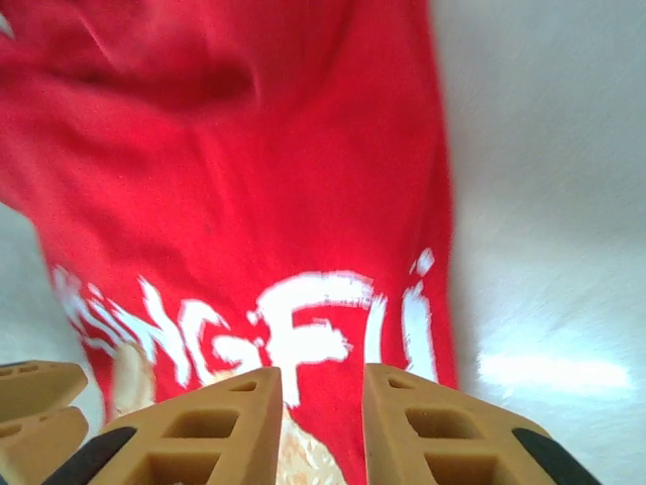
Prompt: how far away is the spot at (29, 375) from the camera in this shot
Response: 0.241 meters

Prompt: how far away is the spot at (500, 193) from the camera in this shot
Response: 0.132 meters

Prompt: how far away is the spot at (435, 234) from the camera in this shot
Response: 0.140 meters

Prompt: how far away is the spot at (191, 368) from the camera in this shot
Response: 0.200 meters

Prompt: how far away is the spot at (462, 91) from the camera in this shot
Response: 0.130 meters

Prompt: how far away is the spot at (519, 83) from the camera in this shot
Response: 0.122 meters

